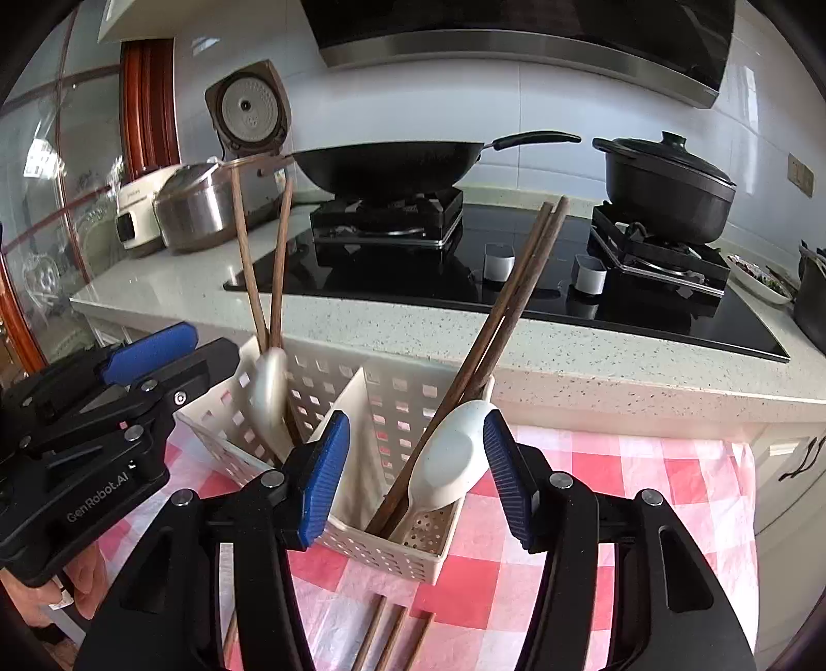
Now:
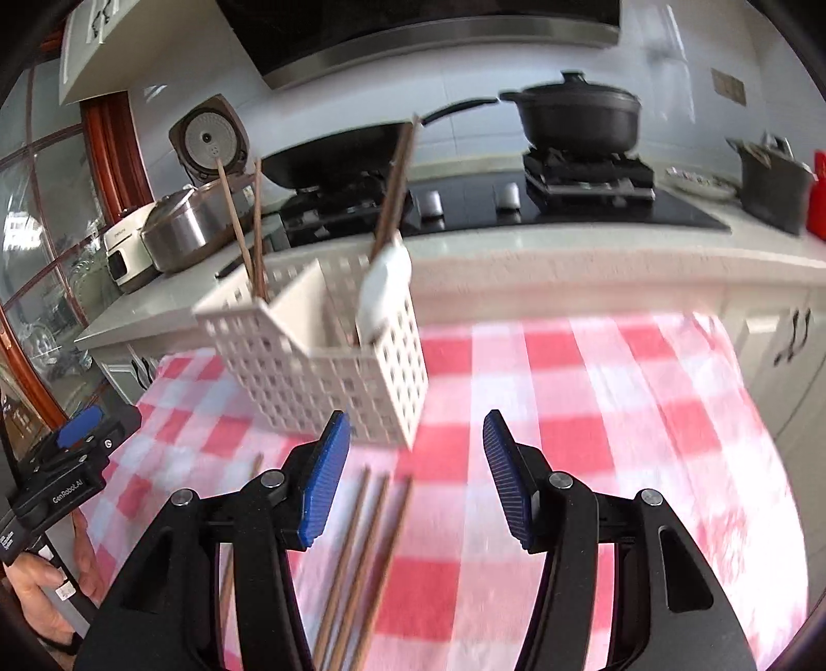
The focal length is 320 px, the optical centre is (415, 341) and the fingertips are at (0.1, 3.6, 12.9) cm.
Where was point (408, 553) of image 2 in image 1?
out of view
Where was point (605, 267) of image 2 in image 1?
[678, 404]
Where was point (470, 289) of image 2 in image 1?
[532, 402]
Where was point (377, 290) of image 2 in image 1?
[449, 473]
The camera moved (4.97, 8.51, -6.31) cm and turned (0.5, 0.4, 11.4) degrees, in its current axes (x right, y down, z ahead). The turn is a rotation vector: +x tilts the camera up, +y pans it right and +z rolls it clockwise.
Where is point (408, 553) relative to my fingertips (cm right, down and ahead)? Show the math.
Same point in image 1: out of view, so can't triangulate
Depth ≈ 17.7 cm
Right of the camera ≈ -0.4 cm
Down from the camera ≈ 14.1 cm
From the fingertips = (right, down, depth) − fingertips = (-0.4, 14.1, 17.7) − (0.1, 3.6, 12.9) = (-0.5, 10.5, 4.8) cm
Between the fingers? no
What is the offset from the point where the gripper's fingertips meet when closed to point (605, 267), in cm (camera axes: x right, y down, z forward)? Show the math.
Same point in image 1: (678, 404)
Lens distortion: too large to triangulate
Depth ≈ 27.3 cm
Right of the camera ≈ 19.1 cm
Down from the camera ≈ -7.4 cm
From the fingertips = (right, down, depth) − fingertips = (19.1, -7.4, 27.3) − (0.1, 3.6, 12.9) = (19.0, -11.0, 14.4) cm
Between the fingers? no
